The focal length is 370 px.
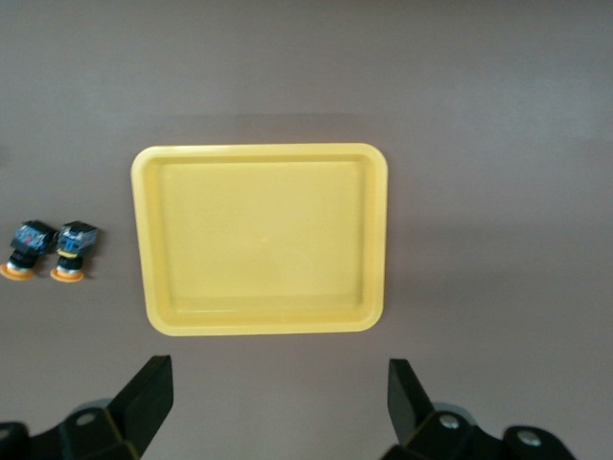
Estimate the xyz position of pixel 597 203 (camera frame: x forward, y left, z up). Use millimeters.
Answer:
(534, -419, 41)

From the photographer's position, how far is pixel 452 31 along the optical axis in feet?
1.578

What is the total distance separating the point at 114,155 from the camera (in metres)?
0.501

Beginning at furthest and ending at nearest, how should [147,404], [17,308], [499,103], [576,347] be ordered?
[576,347] > [17,308] > [499,103] > [147,404]

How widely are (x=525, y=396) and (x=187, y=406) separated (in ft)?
1.783

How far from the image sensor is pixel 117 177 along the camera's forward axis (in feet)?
1.665

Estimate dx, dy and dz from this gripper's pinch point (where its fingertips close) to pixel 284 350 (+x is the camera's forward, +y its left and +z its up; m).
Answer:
(0.403, 0.026, -0.122)

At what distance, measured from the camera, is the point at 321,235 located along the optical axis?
1.743 feet

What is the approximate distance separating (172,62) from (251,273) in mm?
302

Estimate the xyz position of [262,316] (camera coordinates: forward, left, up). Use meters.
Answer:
(0.545, 0.068, -0.125)

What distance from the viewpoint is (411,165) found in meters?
0.515

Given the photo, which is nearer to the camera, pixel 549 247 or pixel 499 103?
pixel 499 103

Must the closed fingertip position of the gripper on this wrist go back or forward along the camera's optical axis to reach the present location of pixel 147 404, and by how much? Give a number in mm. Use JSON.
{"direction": "back", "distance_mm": 37}

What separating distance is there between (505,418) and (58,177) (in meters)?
0.773

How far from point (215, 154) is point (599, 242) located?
56.8 centimetres

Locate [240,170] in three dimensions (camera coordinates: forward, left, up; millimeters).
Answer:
(509, 93, 84)

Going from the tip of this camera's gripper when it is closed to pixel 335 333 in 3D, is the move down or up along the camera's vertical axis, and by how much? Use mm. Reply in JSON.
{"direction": "down", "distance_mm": 95}

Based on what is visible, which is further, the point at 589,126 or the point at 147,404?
the point at 589,126

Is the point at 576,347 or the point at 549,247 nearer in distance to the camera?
the point at 549,247

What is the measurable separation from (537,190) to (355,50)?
324mm

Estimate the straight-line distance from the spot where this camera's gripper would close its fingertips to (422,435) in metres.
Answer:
0.077

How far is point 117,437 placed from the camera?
0.101m

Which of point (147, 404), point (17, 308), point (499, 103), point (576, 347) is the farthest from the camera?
point (576, 347)

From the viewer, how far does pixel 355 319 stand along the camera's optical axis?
1.771 ft

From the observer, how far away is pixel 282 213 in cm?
52.3

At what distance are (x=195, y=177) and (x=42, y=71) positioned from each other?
235mm

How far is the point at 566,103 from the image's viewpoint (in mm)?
504
